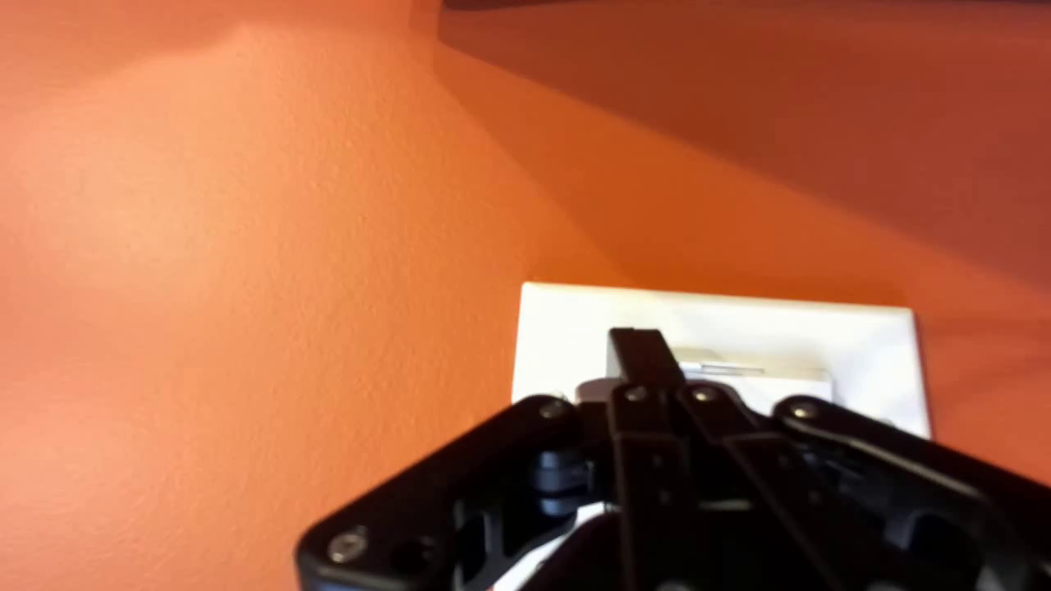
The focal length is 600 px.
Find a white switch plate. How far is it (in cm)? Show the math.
Position in the image: (844, 339)
Edge pixels: (517, 337), (921, 373)
Apparent size = sqrt((921 - 517)^2 + (373 - 337)^2) = 406 px
Actual size: about 12.2 cm
Depth = focal length * actual size / apparent size = 600 * 12.2 / 406 = 18.0 cm
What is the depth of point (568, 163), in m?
0.213
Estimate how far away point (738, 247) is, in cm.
20.0
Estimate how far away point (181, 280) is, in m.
0.202
